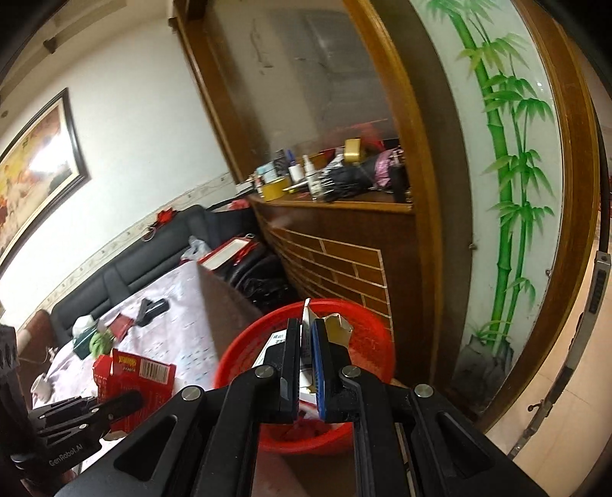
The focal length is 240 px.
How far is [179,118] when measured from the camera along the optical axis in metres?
1.424

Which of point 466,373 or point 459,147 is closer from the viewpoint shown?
point 459,147

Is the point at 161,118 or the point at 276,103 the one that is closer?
the point at 276,103

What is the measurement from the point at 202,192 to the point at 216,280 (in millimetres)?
1174

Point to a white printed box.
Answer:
(306, 340)

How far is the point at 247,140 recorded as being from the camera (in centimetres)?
126.7

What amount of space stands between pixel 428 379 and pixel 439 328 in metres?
0.224

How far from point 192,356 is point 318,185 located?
0.435m

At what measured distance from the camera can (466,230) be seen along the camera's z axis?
38.5 centimetres

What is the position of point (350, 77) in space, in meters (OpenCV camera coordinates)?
(0.120, -0.464, 0.437)

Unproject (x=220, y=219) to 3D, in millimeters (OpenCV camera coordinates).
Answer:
(-492, -269, 1346)

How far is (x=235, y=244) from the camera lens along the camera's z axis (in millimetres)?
1339

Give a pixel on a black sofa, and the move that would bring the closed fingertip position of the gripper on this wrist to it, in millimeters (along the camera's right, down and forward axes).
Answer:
(115, 268), offset (-1397, -6, 1221)

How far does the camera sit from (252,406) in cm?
5.9

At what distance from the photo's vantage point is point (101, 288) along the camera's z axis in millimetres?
1290

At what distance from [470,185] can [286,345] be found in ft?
1.511

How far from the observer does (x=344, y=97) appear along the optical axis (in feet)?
1.635

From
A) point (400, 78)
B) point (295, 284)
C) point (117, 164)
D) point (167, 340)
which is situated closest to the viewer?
point (400, 78)

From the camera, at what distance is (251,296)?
3.708ft
